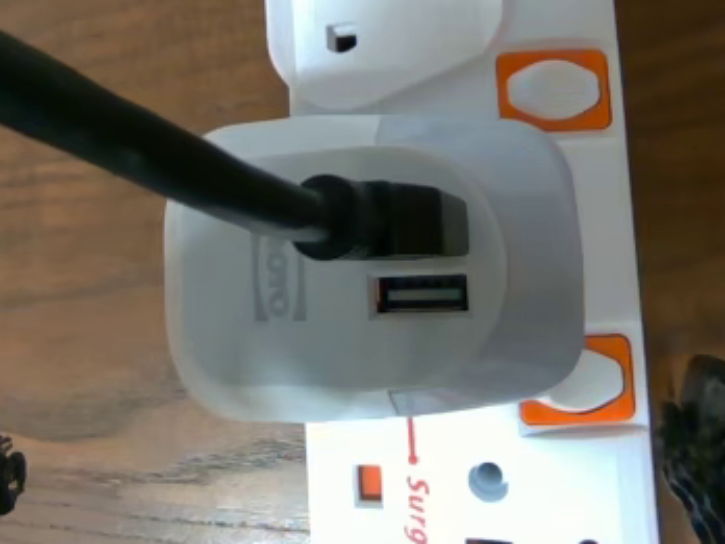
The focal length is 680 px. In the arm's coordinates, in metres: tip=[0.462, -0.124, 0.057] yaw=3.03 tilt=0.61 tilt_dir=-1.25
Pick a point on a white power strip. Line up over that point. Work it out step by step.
White power strip: at (476, 488)
Where the gripper would land: (324, 429)
Error right in the image ≈ 0.020 m
Error up in the image ≈ -0.017 m
Image right, in the arm's axes = (cos(yaw), sin(yaw)) = (cos(3.03), sin(3.03)) = (-0.994, 0.111)
Image up, in the arm's axes = (-sin(yaw), cos(yaw)) = (-0.111, -0.994)
Move = error right * image right + error up * image up = 0.020 * (-0.994, 0.111) + (-0.017) * (-0.111, -0.994) = (-0.018, 0.019) m
Target = tip + move = (0.462, -0.124) + (-0.018, 0.019) = (0.444, -0.105) m
Length of the move = sqrt((-0.018)^2 + 0.019^2) = 0.026 m
Lined up before the move (within 0.02 m)? 0.026 >= 0.02, so no
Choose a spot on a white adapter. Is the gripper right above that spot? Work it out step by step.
White adapter: at (309, 340)
Where the gripper would land: (324, 429)
Error right in the image ≈ -0.002 m
Error up in the image ≈ 0.013 m
Image right, in the arm's axes = (cos(yaw), sin(yaw)) = (cos(3.03), sin(3.03)) = (-0.994, 0.111)
Image up, in the arm's axes = (-sin(yaw), cos(yaw)) = (-0.111, -0.994)
Move = error right * image right + error up * image up = -0.002 * (-0.994, 0.111) + 0.013 * (-0.111, -0.994) = (0.001, -0.013) m
Target = tip + move = (0.462, -0.124) + (0.001, -0.013) = (0.463, -0.137) m
Length of the move = sqrt(0.001^2 + (-0.013)^2) = 0.013 m
Lined up (within 0.02 m)? 0.013 < 0.02, so yes
